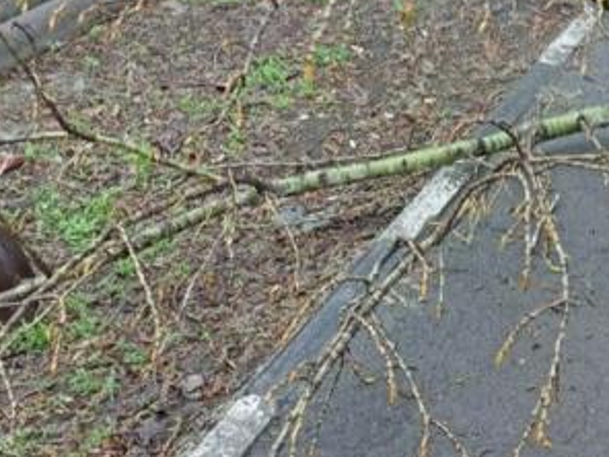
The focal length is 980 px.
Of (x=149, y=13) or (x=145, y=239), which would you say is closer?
(x=145, y=239)

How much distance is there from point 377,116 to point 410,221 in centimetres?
92

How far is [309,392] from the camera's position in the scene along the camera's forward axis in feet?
8.29

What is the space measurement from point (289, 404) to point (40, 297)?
2.74 ft

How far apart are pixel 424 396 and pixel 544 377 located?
15.3 inches

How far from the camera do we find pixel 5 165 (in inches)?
169

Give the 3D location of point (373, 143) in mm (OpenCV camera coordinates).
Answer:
(308, -380, 4350)

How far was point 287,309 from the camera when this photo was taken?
138 inches

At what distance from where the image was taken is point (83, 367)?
337cm

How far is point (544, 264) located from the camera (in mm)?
3563

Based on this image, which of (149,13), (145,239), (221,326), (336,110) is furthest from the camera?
(149,13)

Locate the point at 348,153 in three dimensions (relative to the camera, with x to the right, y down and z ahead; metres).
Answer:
(0.20, -0.33, 4.29)

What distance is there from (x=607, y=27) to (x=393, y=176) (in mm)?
2069

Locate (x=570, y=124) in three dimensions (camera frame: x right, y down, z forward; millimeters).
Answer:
(1010, -393, 3622)

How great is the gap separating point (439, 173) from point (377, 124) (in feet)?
1.80

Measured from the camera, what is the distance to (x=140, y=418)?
10.4 feet

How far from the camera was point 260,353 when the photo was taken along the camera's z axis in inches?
132

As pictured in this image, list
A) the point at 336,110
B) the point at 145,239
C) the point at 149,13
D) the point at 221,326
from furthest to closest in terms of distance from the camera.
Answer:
the point at 149,13 > the point at 336,110 > the point at 221,326 > the point at 145,239

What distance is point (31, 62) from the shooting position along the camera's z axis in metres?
5.13

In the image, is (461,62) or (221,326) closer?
(221,326)

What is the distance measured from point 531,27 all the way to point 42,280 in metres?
3.29

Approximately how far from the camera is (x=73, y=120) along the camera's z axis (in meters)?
4.66

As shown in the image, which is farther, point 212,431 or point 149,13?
point 149,13
